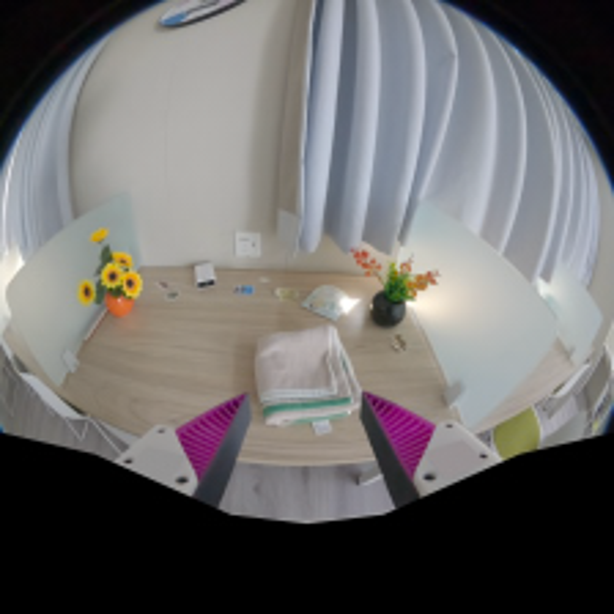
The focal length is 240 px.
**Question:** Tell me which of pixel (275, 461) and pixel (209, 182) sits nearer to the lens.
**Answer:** Pixel (275, 461).

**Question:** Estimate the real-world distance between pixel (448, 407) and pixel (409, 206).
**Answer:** 21.6 inches.

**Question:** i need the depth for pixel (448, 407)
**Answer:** 17.6 inches.

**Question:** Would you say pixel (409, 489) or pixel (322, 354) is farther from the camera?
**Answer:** Pixel (322, 354).

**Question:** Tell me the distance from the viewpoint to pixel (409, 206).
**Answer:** 24.1 inches.

